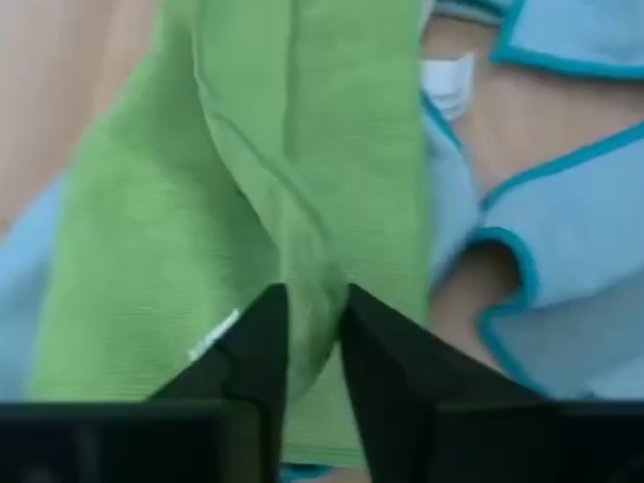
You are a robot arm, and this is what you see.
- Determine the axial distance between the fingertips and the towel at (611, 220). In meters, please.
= 0.076
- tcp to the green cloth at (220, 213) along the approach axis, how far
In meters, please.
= 0.081
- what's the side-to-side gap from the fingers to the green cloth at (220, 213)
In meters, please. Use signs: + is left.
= 0.031
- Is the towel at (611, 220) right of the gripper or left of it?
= right
